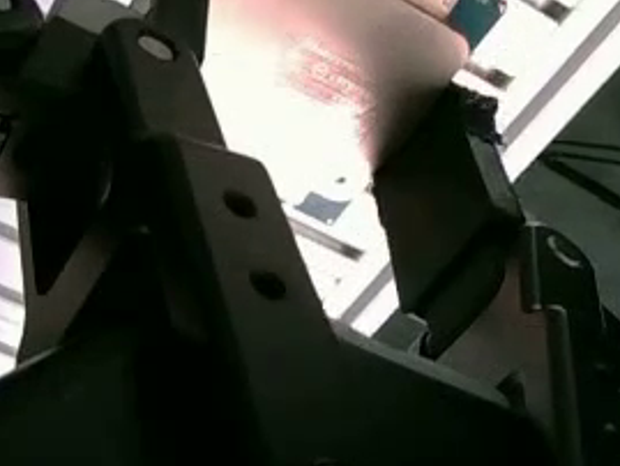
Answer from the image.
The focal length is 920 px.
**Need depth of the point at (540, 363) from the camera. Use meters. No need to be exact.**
Roughly 0.10 m.

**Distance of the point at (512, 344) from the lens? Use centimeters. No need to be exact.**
The depth is 11 cm.

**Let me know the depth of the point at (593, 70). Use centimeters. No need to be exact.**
Depth: 42 cm.

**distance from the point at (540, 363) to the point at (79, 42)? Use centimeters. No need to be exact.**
Best guess: 6 cm.

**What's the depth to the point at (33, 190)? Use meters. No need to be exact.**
The point at (33, 190) sits about 0.11 m away.

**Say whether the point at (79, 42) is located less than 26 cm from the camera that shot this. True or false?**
true

